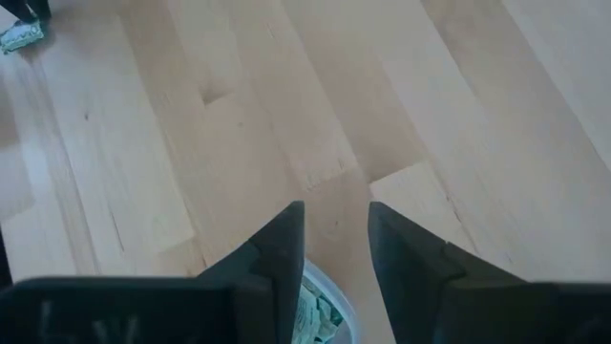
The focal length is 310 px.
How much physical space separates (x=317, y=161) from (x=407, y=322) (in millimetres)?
162

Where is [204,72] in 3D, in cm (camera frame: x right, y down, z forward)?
(-8.5, -8.3, 26.1)

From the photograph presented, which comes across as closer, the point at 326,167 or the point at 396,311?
the point at 396,311

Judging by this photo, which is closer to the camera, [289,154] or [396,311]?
[396,311]

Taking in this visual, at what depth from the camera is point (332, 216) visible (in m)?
0.223

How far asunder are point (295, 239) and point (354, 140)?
0.514 feet

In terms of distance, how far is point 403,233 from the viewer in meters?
0.079

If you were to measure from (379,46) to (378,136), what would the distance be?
2.72 inches

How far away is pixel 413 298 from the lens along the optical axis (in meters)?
0.071

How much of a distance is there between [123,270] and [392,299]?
0.805ft

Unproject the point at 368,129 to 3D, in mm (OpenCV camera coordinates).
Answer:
(46, -30, 226)

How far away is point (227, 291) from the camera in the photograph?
0.036 meters

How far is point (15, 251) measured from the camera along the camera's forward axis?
0.910 feet

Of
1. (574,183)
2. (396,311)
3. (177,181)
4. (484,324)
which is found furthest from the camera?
(177,181)

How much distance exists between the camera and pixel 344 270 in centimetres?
21.6

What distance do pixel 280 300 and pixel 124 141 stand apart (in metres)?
0.259

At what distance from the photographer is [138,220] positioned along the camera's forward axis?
256mm

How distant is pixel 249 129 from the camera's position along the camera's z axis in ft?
0.806

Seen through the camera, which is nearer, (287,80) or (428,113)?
(428,113)

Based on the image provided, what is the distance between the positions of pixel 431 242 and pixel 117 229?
0.265 meters

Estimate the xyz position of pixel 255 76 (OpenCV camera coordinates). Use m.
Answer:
(-0.040, -0.076, 0.251)

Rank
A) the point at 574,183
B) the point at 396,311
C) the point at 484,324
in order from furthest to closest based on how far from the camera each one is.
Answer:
the point at 574,183 → the point at 396,311 → the point at 484,324

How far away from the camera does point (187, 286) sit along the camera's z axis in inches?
1.37
